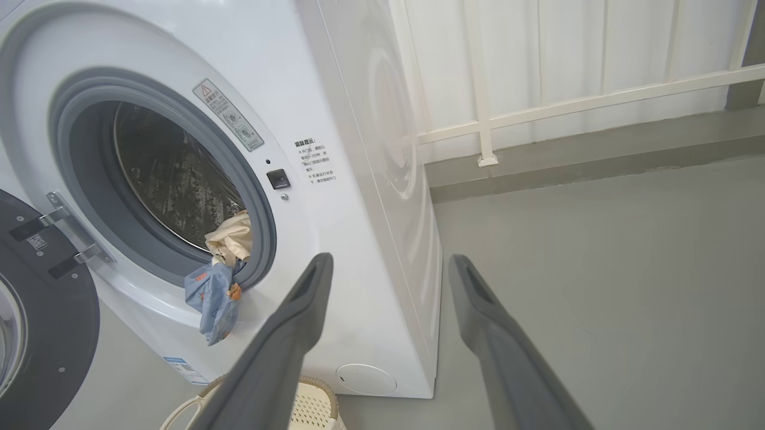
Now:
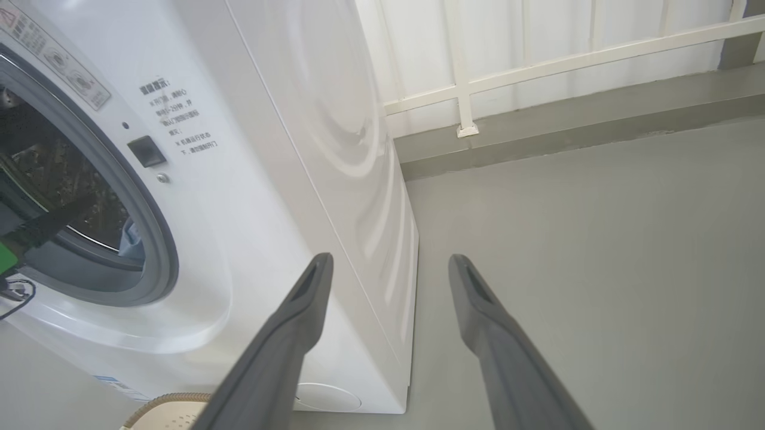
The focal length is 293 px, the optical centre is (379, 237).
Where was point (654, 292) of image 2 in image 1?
[653, 307]
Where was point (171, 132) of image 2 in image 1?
[307, 169]
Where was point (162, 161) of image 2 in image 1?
[288, 185]
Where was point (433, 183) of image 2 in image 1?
[455, 206]
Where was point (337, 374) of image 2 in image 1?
[382, 356]
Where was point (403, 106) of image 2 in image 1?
[430, 138]
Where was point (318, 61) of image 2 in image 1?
[384, 116]
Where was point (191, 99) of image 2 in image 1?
[326, 151]
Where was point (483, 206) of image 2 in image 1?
[501, 229]
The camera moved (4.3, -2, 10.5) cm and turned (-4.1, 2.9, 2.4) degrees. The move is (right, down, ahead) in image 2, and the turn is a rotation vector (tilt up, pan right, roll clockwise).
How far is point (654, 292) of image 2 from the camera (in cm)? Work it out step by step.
In image 1: (653, 307)
Lens distortion: too large to triangulate
Depth by eye ≈ 49.1 cm
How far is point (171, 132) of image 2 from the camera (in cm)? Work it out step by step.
In image 1: (307, 169)
Lens distortion: small
Without the rotation = (307, 169) rotated by (4.1, -2.9, -2.4) degrees = (286, 149)
Disparity in x = 286 - 171 = 115 px
Pixels from centre = 286 - 379 = -93 px
Depth = (focal length * move right - pixels from centre * move ahead) / disparity = (293 * 4.3 - (-93) * 10.5) / 115 = (1259.9 - (-976.5)) / 115 = 2236.4 / 115 = 19.4 cm
